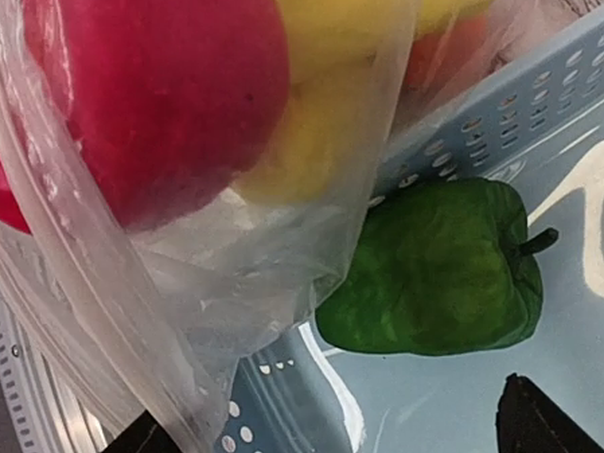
which direction does the pepper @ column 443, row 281 need to be dragged to reach the red apple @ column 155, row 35, right or left?
(A) right
(B) left
Answer: B
To get the pepper over to the red apple, would it have to move closer to the camera or farther from the camera?
(A) closer
(B) farther
Answer: A
Which vertical direction in the frame moves the gripper toward the red apple?
(A) up
(B) down
Answer: A
Which direction on screen, down or up, brings the red apple to the pepper?
(A) down
(B) up
Answer: A
